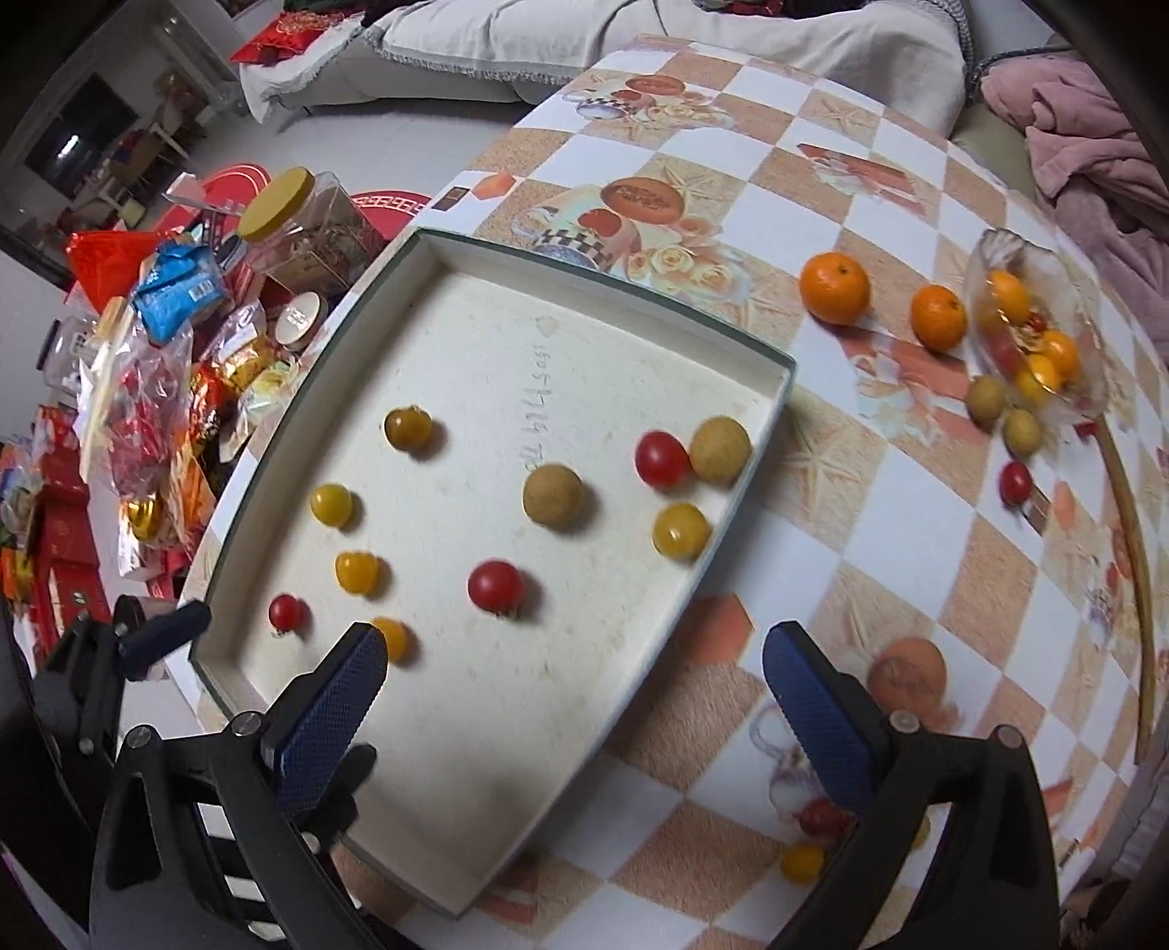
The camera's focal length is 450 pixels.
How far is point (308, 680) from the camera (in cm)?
7.8
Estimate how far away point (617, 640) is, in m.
0.181
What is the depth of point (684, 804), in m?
0.164
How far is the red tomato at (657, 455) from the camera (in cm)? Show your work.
Real size ≈ 2.4 cm
Edge pixels: (642, 436), (678, 483)
Size in the image = √((678 − 642)² + (483 − 436)²) = 59 px
Distance from the camera = focal length × real size / size in the image = 450 × 2.4 / 59 = 18.3 cm
